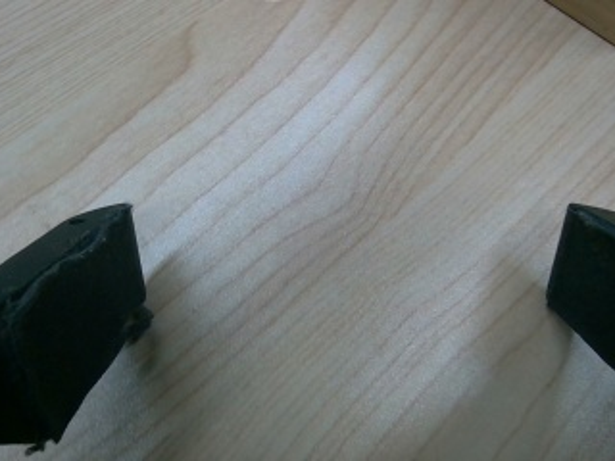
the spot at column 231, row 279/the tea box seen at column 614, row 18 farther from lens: The tea box seen at column 614, row 18
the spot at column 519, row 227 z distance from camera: 0.101 m
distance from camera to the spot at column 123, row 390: 0.088 m
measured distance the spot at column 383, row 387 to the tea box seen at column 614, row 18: 0.122 m
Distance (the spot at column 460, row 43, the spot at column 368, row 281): 0.080 m
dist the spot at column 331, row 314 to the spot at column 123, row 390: 0.047 m
